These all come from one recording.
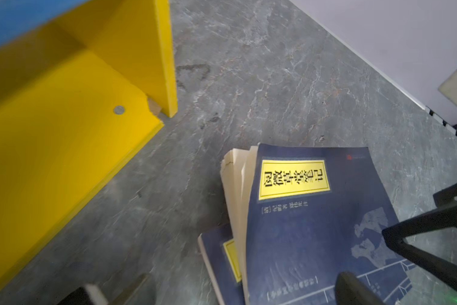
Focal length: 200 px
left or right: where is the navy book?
right
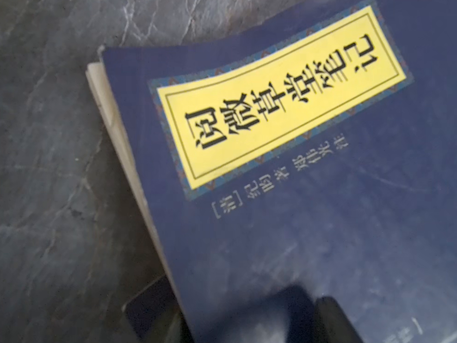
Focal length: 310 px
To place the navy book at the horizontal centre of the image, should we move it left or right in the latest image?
left
